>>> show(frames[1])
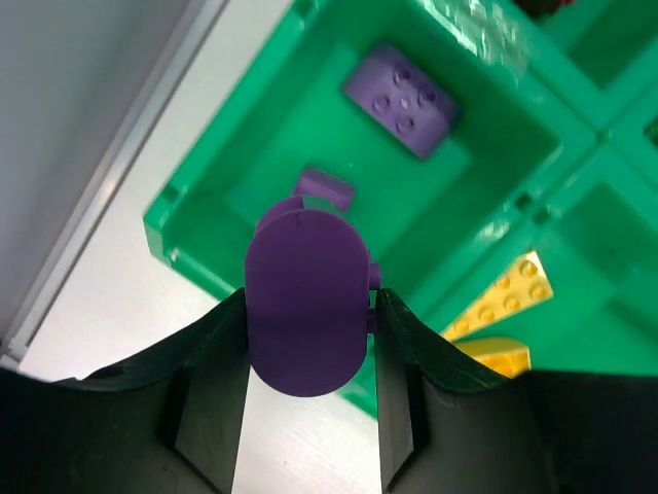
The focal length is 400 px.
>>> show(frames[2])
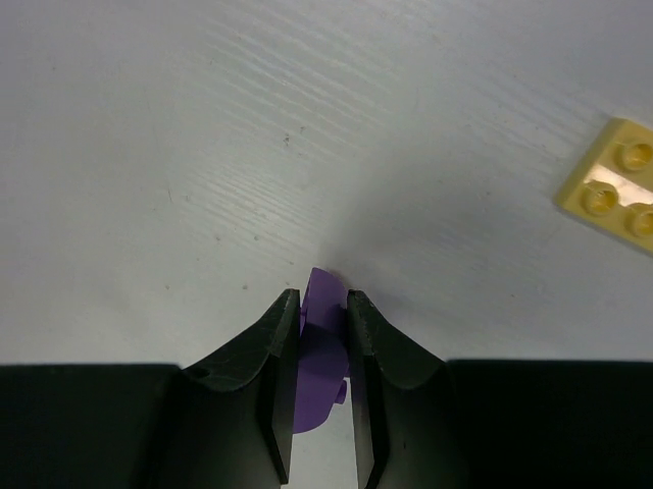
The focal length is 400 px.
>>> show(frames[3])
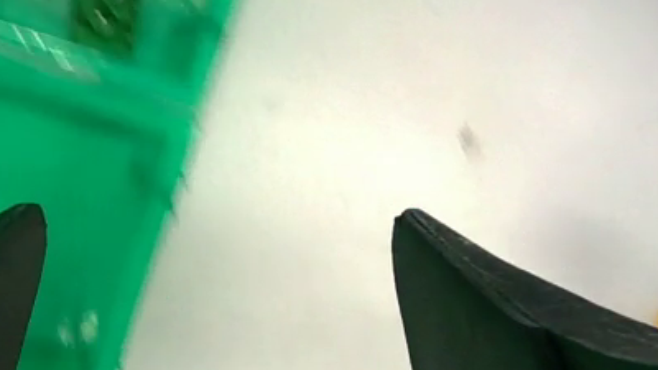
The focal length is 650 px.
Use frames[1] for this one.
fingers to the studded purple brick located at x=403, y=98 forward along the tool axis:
104 mm
